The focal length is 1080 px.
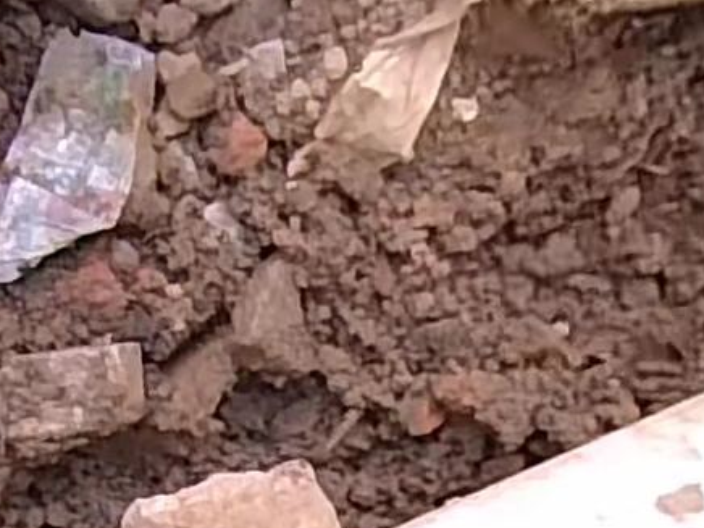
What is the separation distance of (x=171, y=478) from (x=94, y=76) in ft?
0.64

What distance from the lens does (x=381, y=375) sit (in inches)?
20.95

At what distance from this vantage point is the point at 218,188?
512mm

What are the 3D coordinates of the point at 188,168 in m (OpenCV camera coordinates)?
(-0.076, -0.044, 0.504)

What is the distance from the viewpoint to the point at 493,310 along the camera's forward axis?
1.757 feet

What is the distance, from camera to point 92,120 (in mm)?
471

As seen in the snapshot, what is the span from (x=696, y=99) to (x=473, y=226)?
9.7cm

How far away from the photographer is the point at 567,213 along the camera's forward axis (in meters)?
0.53

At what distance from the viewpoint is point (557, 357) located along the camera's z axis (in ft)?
1.76

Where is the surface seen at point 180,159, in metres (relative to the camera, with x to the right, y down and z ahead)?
(-0.080, -0.048, 0.502)

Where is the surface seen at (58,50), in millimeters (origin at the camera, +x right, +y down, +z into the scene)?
(-125, -92, 462)

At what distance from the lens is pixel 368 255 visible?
521 mm

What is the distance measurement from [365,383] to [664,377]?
0.422ft

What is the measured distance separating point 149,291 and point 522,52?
0.625 feet

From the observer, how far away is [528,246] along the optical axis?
534 mm

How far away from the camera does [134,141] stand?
1.588ft
